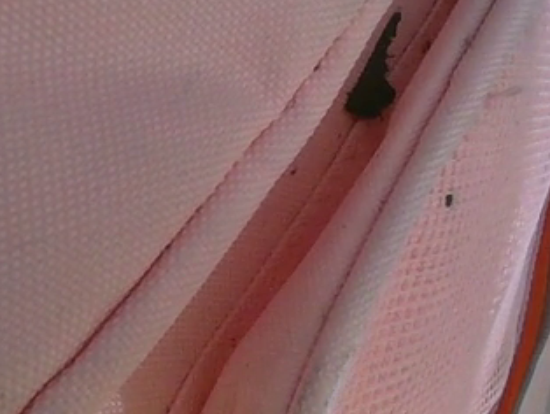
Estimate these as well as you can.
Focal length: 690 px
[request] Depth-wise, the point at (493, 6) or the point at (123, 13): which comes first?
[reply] The point at (123, 13)
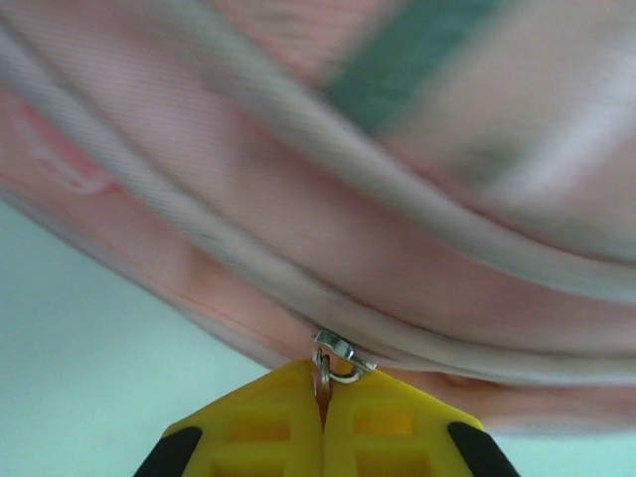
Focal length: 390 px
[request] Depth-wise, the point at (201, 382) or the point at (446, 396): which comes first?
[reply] The point at (446, 396)
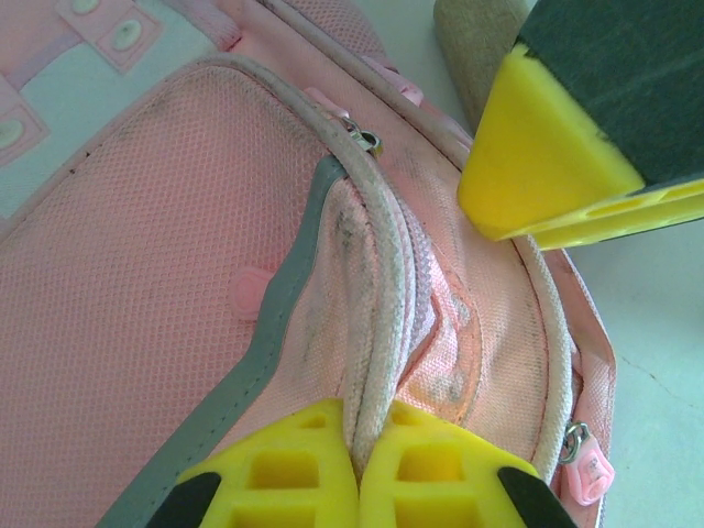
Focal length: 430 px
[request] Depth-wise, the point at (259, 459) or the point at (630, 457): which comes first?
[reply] The point at (259, 459)
